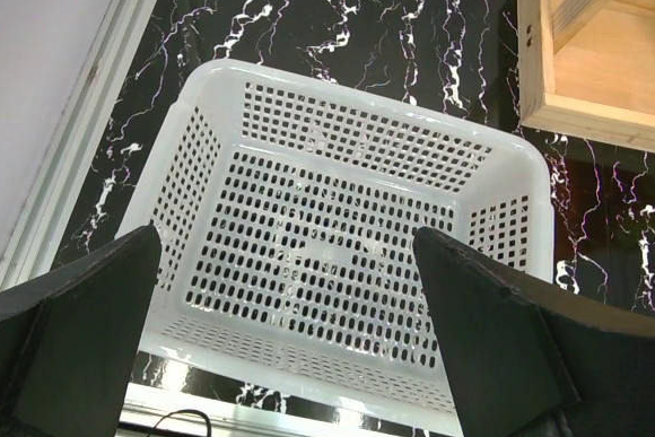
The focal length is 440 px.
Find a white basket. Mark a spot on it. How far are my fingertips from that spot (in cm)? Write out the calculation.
Where the fingertips would meet: at (290, 238), depth ~ 14.9 cm
White basket: at (288, 188), depth ~ 48.2 cm
Forward = object depth - fingertip depth = 48.2 - 14.9 = 33.3 cm
Right of the fingertips ~ -0.7 cm
Down from the fingertips ~ -1.2 cm
Total distance = sqrt(forward**2 + right**2 + down**2) = sqrt(33.3**2 + (-0.7)**2 + (-1.2)**2) = 33.3 cm
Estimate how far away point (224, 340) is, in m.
0.372
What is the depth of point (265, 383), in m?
0.320
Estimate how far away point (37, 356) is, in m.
0.076
